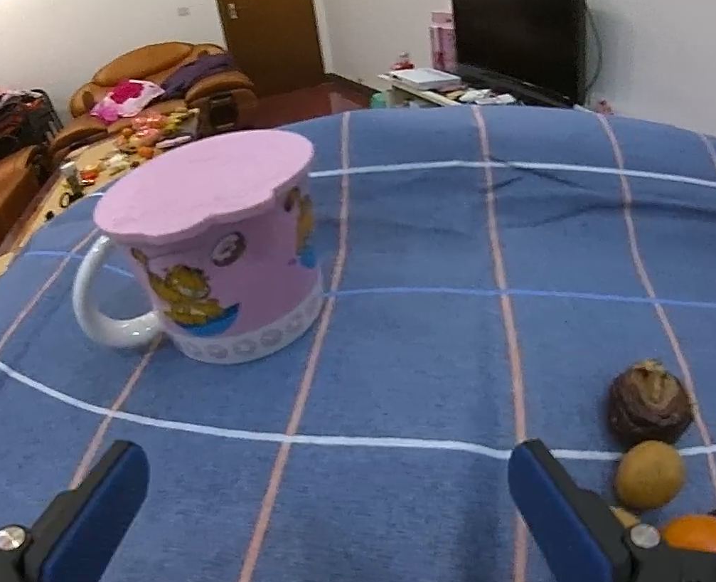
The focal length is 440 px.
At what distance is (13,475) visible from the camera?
137 mm

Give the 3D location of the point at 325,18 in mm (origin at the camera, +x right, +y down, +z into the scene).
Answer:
(-261, -2594, 3551)

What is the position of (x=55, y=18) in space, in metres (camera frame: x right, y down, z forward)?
(-2.575, -2.489, 2.566)

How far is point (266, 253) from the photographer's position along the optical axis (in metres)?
0.17

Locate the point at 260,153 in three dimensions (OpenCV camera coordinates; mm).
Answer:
(-42, -61, 182)

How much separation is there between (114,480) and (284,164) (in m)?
0.13

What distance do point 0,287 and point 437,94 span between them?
6.019 ft

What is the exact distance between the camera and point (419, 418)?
160 millimetres

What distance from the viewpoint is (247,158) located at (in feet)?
0.59

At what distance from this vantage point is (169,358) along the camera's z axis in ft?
0.66

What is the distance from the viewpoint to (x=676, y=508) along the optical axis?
0.11 meters

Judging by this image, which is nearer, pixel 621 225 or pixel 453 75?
pixel 621 225

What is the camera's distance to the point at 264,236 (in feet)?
0.53

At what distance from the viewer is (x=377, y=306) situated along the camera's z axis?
0.21 metres

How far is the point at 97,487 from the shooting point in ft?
0.24

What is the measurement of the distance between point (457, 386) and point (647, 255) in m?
0.15

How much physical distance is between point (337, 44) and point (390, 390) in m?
4.10

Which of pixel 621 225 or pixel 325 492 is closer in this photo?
pixel 325 492

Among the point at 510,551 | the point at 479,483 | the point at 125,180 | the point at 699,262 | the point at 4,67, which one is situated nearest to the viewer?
the point at 510,551

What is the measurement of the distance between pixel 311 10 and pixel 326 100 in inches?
42.07

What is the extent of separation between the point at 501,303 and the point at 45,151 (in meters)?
3.54

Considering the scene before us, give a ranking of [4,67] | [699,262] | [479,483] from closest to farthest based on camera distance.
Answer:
[479,483], [699,262], [4,67]
